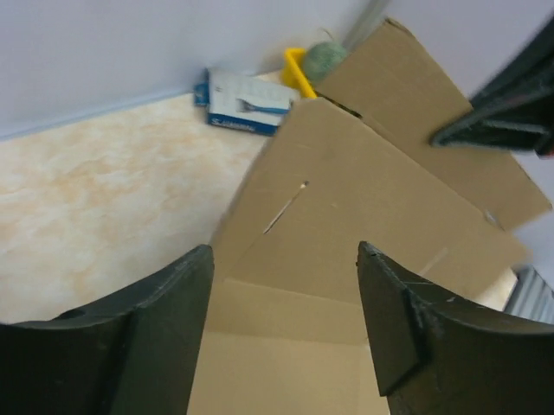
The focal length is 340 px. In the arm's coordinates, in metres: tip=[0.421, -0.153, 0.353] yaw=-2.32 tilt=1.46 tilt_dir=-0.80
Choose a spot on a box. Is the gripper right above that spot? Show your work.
Box: pixel (339, 181)
Going straight down, the gripper lands at: (177, 362)
Gap right in the image ≈ 0.063 m
Gap up in the image ≈ 0.090 m
Image right, in the arm's axes = (cos(yaw), sin(yaw)) = (cos(-2.32), sin(-2.32)) = (-0.681, -0.732)
Image up, in the arm's axes = (-sin(yaw), cos(yaw)) = (0.732, -0.681)
Move = gap right · image right + gap up · image up = 0.063 · (-0.681, -0.732) + 0.090 · (0.732, -0.681) = (0.023, -0.107) m
Target = tip + move = (0.421, -0.153) + (0.023, -0.107) = (0.444, -0.260) m
Distance to move = √(0.023² + (-0.107)²) = 0.109 m
Lined up (within 0.02 m)? 0.109 ≥ 0.02, so no
